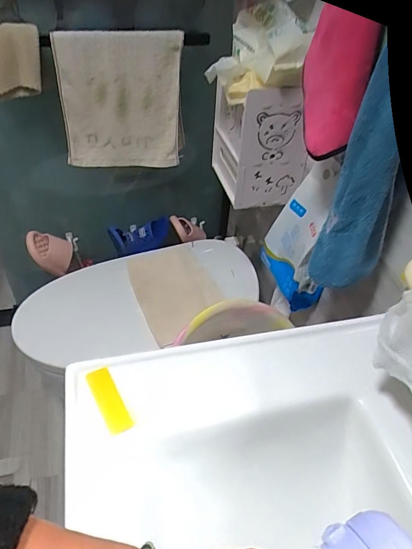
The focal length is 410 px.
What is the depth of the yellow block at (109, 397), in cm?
49.8
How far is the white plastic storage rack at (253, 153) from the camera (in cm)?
88.9
